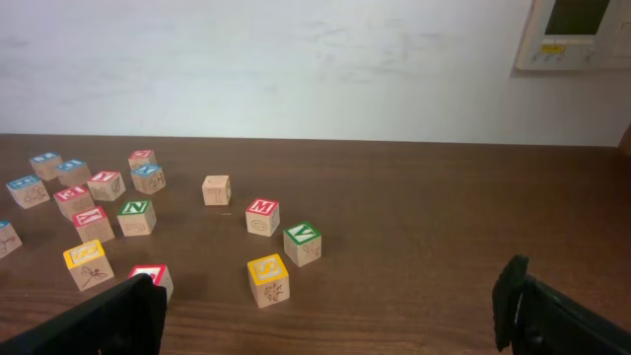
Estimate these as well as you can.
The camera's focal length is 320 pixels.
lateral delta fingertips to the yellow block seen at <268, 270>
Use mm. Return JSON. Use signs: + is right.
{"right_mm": -41}
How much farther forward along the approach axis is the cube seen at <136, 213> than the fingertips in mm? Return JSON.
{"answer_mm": 243}
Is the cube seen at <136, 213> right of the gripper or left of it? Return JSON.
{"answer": "left"}
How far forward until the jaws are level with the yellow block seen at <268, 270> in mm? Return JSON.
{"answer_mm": 159}
